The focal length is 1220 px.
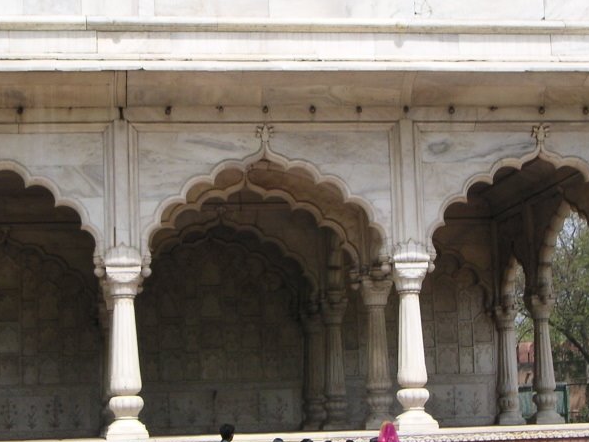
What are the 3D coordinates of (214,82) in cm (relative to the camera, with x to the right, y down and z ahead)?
(-84, -145, 1281)

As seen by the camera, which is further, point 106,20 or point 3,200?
point 3,200

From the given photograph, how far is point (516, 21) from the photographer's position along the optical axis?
543 inches

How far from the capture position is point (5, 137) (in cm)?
1289

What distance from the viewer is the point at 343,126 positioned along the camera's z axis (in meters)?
13.5

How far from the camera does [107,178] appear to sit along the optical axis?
13000mm

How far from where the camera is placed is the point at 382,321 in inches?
640

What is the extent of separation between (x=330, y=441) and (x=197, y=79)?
395cm

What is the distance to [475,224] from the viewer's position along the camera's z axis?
18.7 meters

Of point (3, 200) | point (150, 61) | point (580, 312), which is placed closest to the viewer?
point (150, 61)

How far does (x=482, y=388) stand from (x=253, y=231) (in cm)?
418

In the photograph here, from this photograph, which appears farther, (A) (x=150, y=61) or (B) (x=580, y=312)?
(B) (x=580, y=312)

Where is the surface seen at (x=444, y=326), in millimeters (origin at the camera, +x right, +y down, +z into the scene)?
(2234, 1576, 18362)

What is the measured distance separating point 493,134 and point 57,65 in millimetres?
4878

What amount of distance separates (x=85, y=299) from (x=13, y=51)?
17.6 ft

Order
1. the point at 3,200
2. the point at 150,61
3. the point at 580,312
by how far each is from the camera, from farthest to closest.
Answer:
the point at 580,312 → the point at 3,200 → the point at 150,61

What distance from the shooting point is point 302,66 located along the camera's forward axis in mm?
12634

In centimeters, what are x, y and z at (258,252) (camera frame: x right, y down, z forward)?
(-53, 47, 1808)

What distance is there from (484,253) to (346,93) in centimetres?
611

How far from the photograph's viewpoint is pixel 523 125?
13833 millimetres

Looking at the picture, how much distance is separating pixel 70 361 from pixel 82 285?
3.62 ft

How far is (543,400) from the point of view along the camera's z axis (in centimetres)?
1764

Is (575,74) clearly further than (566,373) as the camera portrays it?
No
